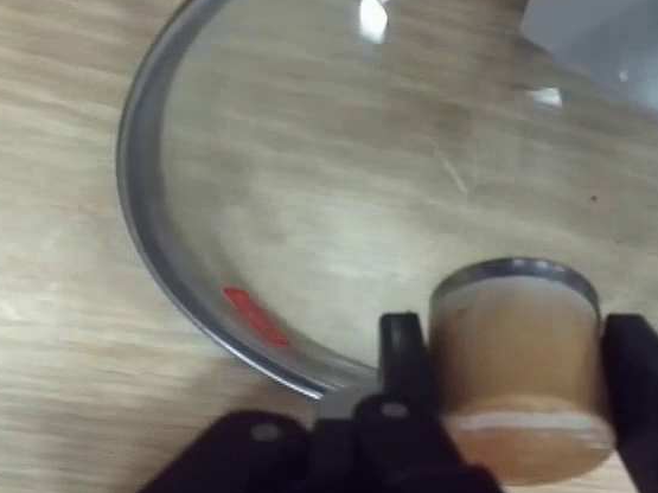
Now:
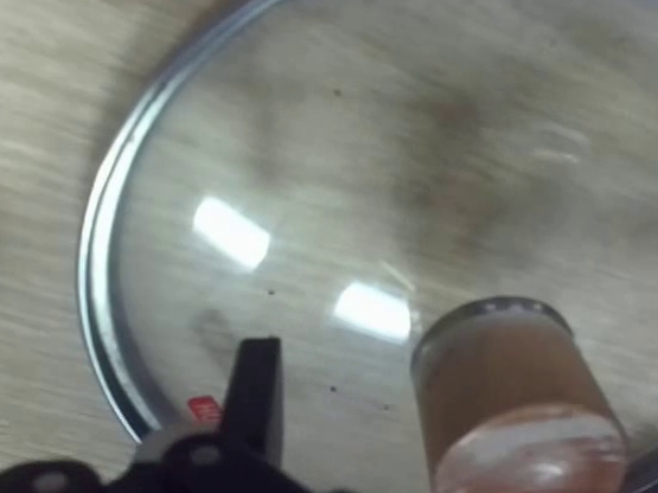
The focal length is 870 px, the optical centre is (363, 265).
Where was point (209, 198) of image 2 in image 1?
hidden
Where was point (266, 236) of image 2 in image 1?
hidden
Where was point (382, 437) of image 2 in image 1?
out of view
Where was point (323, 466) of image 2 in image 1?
out of view
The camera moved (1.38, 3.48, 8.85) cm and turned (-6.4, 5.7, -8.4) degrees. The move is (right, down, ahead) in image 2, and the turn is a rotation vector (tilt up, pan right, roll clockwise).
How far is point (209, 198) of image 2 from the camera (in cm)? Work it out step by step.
Match in image 1: hidden, so can't triangulate
Depth by eye ≈ 19.3 cm
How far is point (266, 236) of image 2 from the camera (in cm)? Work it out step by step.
Match in image 1: hidden, so can't triangulate
Depth by eye ≈ 20.1 cm
